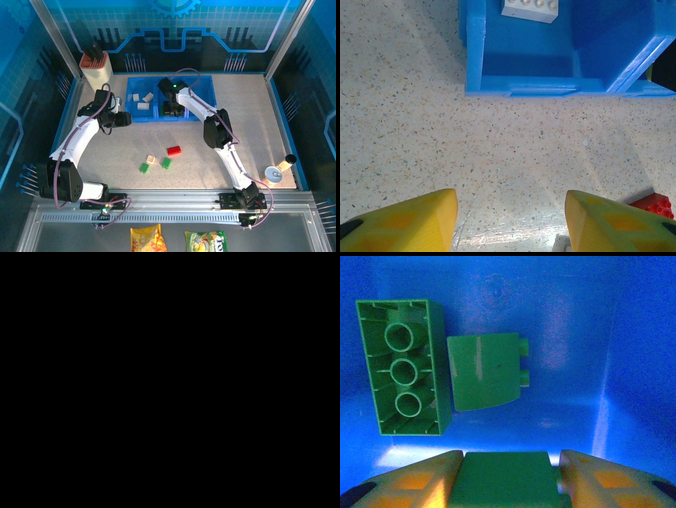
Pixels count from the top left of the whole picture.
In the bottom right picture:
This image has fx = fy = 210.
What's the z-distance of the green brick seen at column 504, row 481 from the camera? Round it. 3 inches
